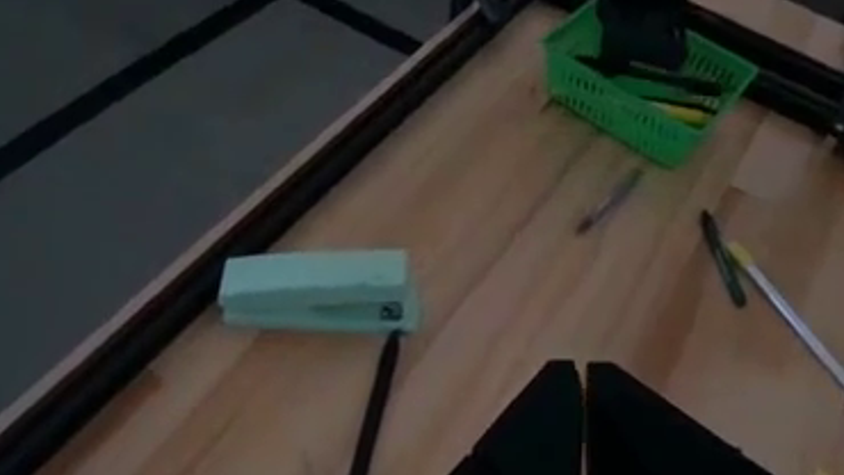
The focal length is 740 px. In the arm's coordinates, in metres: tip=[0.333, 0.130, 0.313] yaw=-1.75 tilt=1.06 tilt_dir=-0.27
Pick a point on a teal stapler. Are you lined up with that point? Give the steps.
Teal stapler: pixel (315, 288)
Where the gripper would land, going straight down: below the picture
Offset right in the picture ≈ -0.095 m
Offset up in the picture ≈ 0.220 m
Picture right, in the arm's axes = (cos(yaw), sin(yaw)) = (cos(-1.75), sin(-1.75)) = (-0.178, -0.984)
Picture up, in the arm's axes = (-sin(yaw), cos(yaw)) = (0.984, -0.178)
Move = offset right × picture right + offset up × picture up = -0.095 × (-0.178, -0.984) + 0.220 × (0.984, -0.178) = (0.233, 0.054) m
Target = tip + move = (0.333, 0.130) + (0.233, 0.054) = (0.566, 0.184) m
Distance to move = √(0.233² + 0.054²) = 0.239 m
Lined up (within 0.02 m)? 0.239 ≥ 0.02, so no
